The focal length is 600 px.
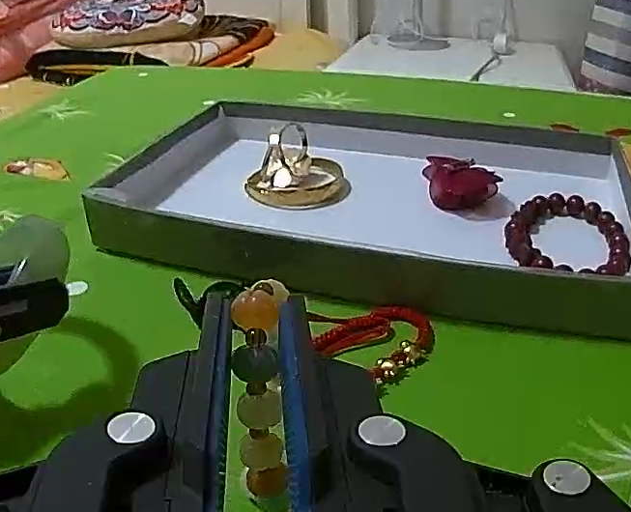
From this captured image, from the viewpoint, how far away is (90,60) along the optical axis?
116.9 cm

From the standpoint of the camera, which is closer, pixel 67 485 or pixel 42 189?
pixel 67 485

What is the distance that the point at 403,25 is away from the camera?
1.412 metres

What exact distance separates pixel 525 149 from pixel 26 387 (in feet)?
1.067

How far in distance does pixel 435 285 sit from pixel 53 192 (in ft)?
0.872

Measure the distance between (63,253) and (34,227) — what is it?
0.64 inches

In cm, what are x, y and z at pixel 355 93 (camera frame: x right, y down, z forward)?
(3.9, -15.1, 54.4)

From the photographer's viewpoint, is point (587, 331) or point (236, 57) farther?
point (236, 57)

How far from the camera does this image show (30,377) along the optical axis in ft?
0.762

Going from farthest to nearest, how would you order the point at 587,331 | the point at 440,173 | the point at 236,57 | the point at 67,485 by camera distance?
the point at 236,57 > the point at 440,173 > the point at 587,331 > the point at 67,485

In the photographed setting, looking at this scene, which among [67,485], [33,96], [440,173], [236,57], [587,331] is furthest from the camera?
[236,57]

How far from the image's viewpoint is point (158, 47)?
3.837 ft

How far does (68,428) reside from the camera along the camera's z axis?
8.19 inches

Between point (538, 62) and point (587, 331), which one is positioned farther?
point (538, 62)

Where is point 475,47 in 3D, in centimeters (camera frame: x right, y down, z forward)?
(38.5, -47.4, 130.4)

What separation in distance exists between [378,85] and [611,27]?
2.476ft

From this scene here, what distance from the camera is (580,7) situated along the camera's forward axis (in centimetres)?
129.3

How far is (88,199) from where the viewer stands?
0.299 meters

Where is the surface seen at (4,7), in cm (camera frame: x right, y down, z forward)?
(-75.6, -59.3, 122.1)

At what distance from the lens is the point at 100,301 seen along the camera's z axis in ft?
0.913

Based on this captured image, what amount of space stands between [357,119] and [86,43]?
98.7cm

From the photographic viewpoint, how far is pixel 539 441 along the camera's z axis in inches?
7.95

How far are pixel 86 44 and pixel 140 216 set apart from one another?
1.059 metres
